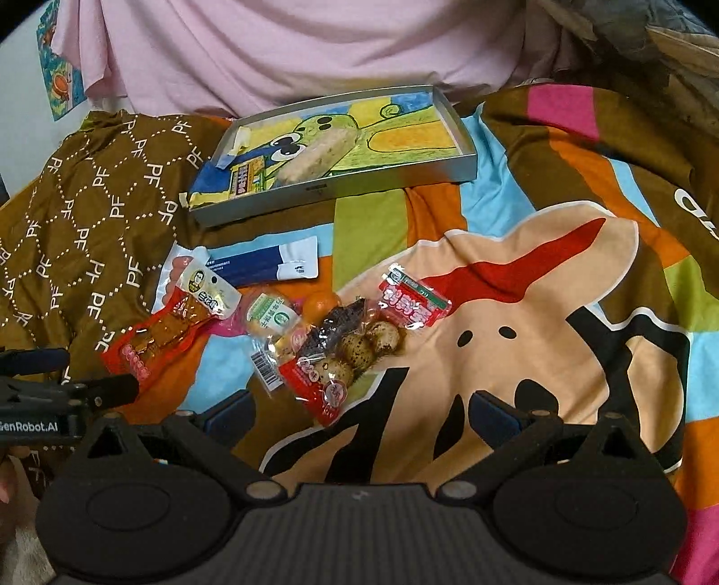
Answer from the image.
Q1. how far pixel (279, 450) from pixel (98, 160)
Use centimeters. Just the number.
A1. 49.4

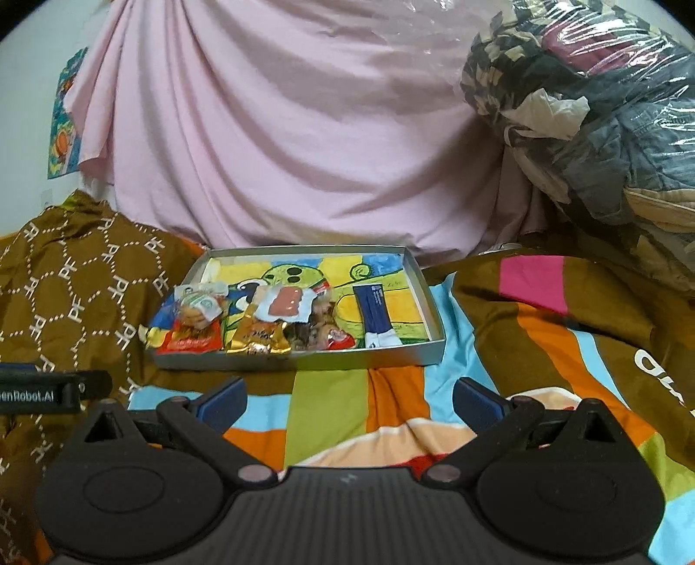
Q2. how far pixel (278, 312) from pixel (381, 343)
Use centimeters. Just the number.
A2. 12.3

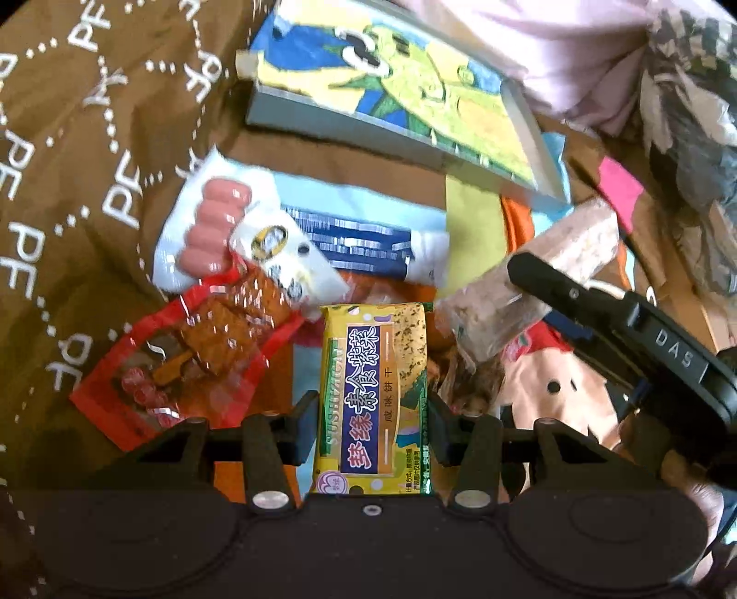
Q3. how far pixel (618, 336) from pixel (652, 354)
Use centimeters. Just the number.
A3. 1.8

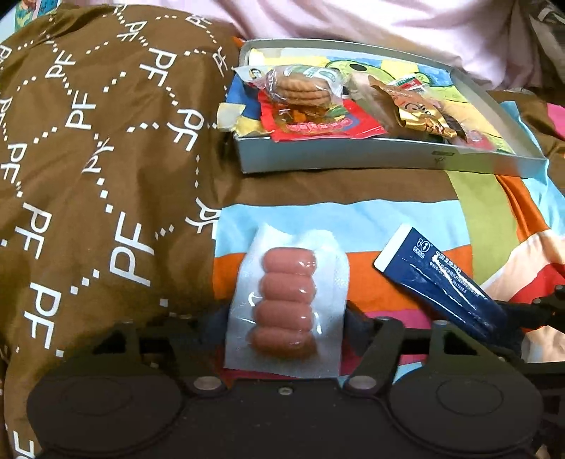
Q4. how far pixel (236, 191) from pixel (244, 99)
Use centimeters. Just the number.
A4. 8.0

